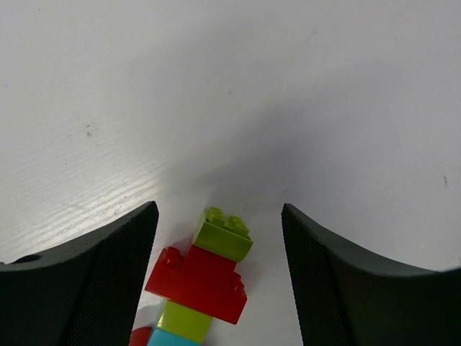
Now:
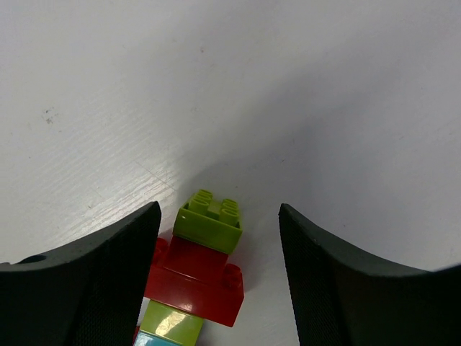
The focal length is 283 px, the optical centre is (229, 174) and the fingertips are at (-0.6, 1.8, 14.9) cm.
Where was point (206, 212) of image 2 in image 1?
[223, 226]
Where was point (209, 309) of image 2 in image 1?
[217, 309]
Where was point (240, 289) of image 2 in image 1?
[243, 292]
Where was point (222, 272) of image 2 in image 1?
[229, 278]
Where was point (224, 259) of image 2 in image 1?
[233, 266]
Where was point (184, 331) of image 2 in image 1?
[194, 329]
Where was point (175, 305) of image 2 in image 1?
[189, 305]
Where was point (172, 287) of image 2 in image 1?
[188, 289]
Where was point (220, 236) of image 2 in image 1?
[232, 246]
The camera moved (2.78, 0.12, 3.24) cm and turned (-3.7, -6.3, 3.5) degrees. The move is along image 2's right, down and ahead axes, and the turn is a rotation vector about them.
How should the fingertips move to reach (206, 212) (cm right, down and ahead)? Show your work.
In image 1: (223, 226)
Lens distortion: small
Without the rotation = (223, 226) rotated by (3.7, 6.3, -3.5) degrees = (257, 207)
Disparity in x = 257 - 206 = 51 px
Pixels from centre = 257 - 229 = 28 px
Depth = (focal length × move right - pixels from centre × move ahead) / disparity = (283 × 2.78 - 28 × 3.24) / 51 = (786.74 - 90.72) / 51 = 696.02 / 51 = 13.6 cm
Right of the camera = (x - centre x) × depth / focal length = (206 - 229) × 13.6 / 283 = -1.1 cm
Down from the camera = (y - centre y) × depth / focal length = (212 - 174) × 13.6 / 283 = 1.8 cm
From the fingertips = (right, down, depth) - fingertips = (-1.1, 1.8, 13.6) - (-0.6, 1.8, 14.9) = (-0.5, 0.0, -1.3) cm
Between the fingers? yes
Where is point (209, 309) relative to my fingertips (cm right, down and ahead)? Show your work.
In image 1: (217, 309)
Lens distortion: small
Without the rotation = (217, 309) rotated by (3.7, 6.3, -3.5) degrees = (256, 287)
Disparity in x = 256 - 209 = 47 px
Pixels from centre = 256 - 229 = 27 px
Depth = (focal length × move right - pixels from centre × move ahead) / disparity = (283 × 2.78 - 27 × 3.24) / 47 = (786.74 - 87.48) / 47 = 699.26 / 47 = 14.9 cm
Right of the camera = (x - centre x) × depth / focal length = (209 - 229) × 14.9 / 283 = -1.1 cm
Down from the camera = (y - centre y) × depth / focal length = (309 - 174) × 14.9 / 283 = 7.1 cm
From the fingertips = (right, down, depth) - fingertips = (-1.1, 7.1, 14.9) - (-0.6, 1.8, 14.9) = (-0.5, 5.3, 0.0) cm
Between the fingers? no
